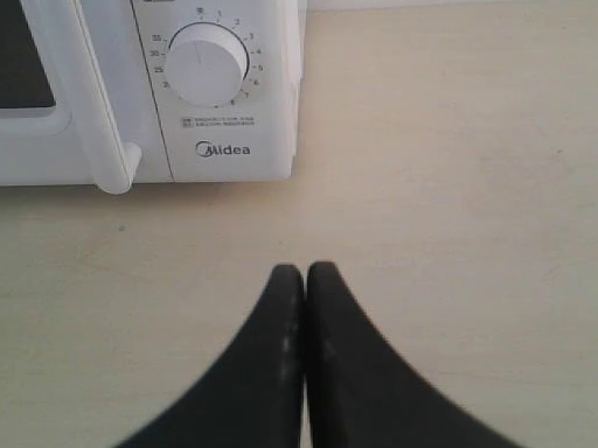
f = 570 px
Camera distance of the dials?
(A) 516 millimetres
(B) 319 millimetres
B
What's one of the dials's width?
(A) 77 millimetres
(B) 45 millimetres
B
